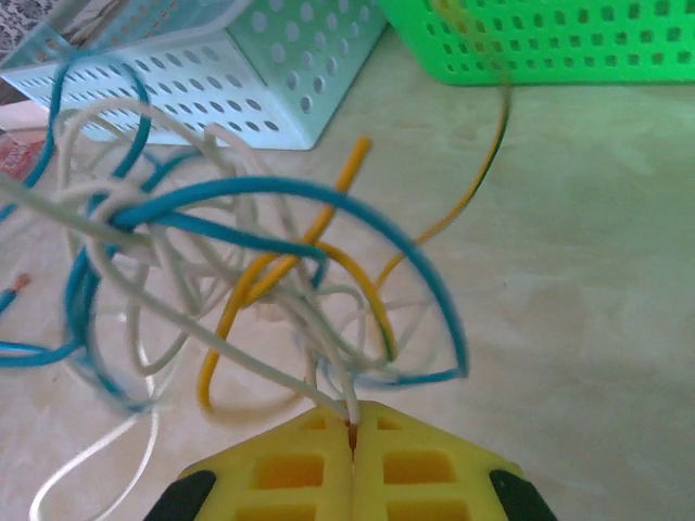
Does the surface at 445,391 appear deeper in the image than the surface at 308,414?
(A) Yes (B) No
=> A
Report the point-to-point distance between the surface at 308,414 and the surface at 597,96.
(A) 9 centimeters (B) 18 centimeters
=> B
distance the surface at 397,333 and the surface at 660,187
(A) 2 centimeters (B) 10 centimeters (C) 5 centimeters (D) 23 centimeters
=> B
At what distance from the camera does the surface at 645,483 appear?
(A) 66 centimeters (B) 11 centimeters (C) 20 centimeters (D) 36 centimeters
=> B
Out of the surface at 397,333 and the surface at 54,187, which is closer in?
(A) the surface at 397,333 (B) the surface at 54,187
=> A
